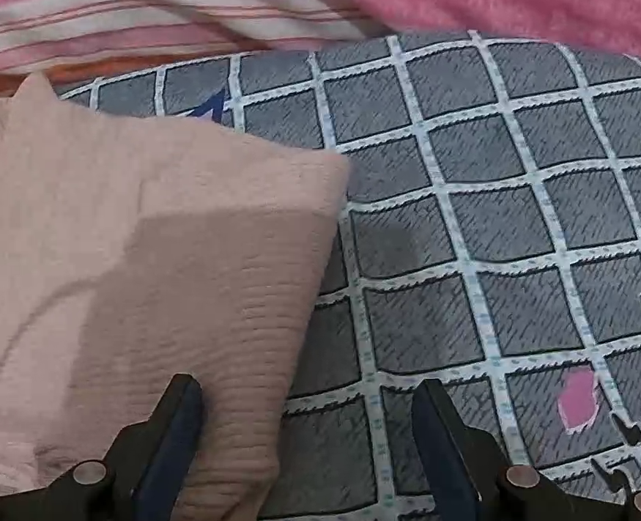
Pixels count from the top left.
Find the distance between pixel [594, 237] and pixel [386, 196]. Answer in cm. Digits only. 8.7
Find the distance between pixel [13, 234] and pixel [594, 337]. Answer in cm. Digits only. 24.4
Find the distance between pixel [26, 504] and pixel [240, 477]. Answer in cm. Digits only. 5.1
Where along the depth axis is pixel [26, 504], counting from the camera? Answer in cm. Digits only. 5.9
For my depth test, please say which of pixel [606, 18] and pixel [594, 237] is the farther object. pixel [606, 18]
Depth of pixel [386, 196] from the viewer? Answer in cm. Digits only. 17.9
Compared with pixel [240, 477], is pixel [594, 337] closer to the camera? no
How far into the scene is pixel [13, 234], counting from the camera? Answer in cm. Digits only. 17.2
